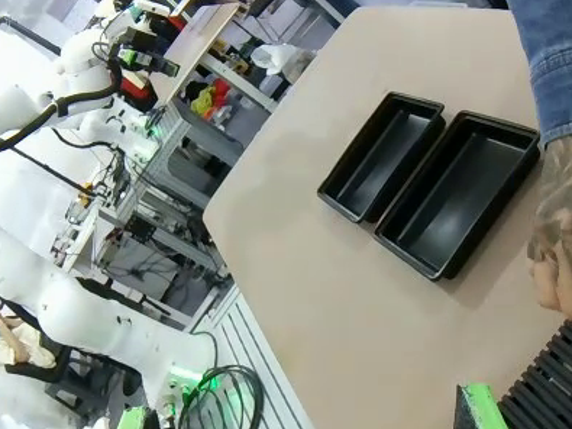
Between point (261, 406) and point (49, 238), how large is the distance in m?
2.10

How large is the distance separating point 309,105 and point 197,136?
165.8 cm

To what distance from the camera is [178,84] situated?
2370mm

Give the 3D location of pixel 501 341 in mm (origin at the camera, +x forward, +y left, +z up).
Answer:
(434, -194, -112)

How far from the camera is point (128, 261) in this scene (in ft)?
11.10

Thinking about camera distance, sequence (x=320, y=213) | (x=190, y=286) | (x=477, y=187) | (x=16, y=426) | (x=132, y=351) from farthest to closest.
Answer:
(x=190, y=286)
(x=16, y=426)
(x=132, y=351)
(x=320, y=213)
(x=477, y=187)

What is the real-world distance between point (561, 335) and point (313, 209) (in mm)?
488

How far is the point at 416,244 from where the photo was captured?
1.928 ft

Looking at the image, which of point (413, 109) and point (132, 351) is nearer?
point (413, 109)

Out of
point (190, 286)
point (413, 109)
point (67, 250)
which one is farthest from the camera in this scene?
point (190, 286)

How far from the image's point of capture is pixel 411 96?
71.1cm

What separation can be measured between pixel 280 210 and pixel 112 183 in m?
2.33

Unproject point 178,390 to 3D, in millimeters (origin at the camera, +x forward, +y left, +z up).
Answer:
(1039, 229, -362)

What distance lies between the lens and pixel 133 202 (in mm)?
2643

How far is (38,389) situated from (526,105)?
12.481 ft

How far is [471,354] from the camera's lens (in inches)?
17.82

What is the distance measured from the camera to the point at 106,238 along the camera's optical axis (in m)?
3.32

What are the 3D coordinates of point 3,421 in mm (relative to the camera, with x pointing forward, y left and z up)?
(1256, 814, -555)

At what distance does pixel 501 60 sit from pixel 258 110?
349.9 centimetres

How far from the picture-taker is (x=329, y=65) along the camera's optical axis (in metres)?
1.07

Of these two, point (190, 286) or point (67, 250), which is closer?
point (67, 250)

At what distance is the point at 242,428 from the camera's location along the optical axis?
90.0cm

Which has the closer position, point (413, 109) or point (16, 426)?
point (413, 109)
